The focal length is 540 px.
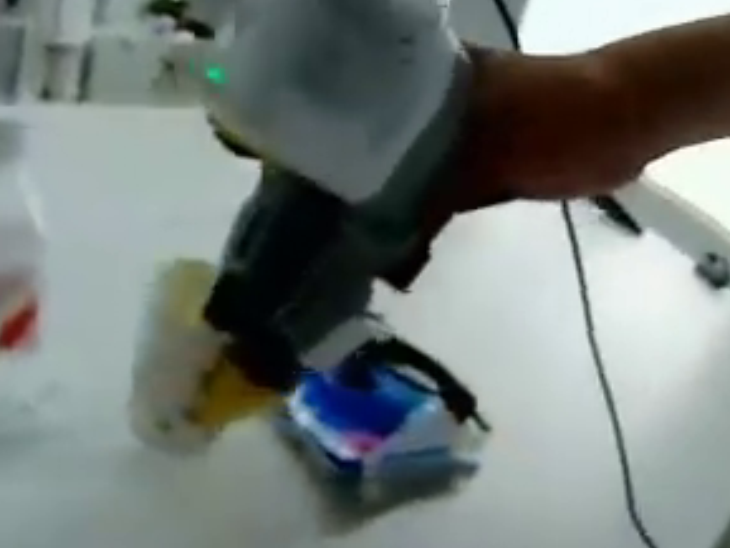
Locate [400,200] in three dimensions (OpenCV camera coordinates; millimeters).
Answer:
(12, -24, 176)

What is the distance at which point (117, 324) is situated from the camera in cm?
36.3

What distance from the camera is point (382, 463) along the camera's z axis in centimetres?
28.5

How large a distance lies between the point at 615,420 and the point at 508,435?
16.1cm

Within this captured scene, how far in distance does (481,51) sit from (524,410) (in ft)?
1.106

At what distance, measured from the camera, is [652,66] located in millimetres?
167

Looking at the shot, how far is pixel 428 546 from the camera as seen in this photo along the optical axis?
27.8 cm

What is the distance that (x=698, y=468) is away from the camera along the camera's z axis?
46.6 cm

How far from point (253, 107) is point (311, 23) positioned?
27mm

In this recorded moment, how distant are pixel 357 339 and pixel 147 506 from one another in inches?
5.76

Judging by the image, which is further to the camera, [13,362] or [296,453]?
[296,453]

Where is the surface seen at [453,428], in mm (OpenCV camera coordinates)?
(59, 95, 330)

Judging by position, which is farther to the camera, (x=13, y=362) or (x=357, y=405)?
(x=357, y=405)

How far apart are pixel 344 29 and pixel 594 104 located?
9.5cm

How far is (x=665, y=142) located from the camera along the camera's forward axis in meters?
0.177

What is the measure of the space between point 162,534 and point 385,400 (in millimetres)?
158

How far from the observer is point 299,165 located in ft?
0.491

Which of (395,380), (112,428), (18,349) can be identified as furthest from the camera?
(395,380)

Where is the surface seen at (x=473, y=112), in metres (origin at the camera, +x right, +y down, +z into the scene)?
(0.039, -0.056, 0.177)

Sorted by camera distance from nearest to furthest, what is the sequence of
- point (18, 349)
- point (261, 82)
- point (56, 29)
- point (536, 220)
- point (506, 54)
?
point (261, 82) < point (506, 54) < point (18, 349) < point (536, 220) < point (56, 29)

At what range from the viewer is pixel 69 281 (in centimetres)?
39.1

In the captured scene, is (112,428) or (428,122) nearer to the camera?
(428,122)

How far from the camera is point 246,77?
0.441 feet
